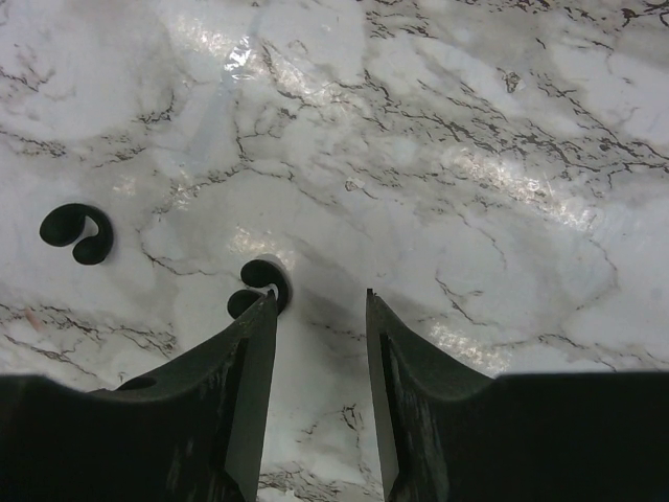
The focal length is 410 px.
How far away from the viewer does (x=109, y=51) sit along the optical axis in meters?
0.162

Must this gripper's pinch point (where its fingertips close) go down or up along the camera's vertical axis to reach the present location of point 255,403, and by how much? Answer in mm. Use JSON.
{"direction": "down", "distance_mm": 21}

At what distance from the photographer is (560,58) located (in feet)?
0.479

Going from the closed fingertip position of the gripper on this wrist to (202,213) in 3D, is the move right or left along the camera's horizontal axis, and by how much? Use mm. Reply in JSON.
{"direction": "left", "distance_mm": 51}

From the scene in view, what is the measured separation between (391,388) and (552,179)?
0.114 meters

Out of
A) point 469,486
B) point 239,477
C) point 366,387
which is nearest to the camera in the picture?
point 469,486

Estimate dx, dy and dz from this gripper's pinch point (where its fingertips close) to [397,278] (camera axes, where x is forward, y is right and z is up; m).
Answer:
(0.019, 0.031, 0.009)

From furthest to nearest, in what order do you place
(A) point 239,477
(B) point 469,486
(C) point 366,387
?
(C) point 366,387
(A) point 239,477
(B) point 469,486

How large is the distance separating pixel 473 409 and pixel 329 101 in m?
0.138

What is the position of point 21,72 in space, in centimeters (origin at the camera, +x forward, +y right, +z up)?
(16.8, -13.1, 7.5)

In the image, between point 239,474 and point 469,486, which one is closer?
point 469,486

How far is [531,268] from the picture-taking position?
16.2 cm

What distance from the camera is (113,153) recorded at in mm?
171

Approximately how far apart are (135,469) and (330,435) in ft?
0.478

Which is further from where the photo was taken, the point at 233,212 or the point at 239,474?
the point at 233,212

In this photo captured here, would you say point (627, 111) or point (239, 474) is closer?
point (239, 474)

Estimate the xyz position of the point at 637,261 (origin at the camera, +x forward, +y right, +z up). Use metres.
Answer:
(0.157, 0.116, -0.003)

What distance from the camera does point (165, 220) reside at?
0.174 meters

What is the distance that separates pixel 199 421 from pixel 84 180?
14.9cm

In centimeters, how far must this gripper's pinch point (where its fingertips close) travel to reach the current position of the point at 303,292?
2.6

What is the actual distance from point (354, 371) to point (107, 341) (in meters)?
0.116

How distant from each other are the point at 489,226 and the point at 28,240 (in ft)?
0.657

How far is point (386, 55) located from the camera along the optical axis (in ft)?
0.498

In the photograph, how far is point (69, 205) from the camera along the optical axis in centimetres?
17.1

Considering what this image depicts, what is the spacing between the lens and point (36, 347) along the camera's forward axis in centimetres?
19.4

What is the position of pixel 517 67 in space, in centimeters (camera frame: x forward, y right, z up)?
(14.8, 6.6, 6.8)

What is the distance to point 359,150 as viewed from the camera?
0.160m
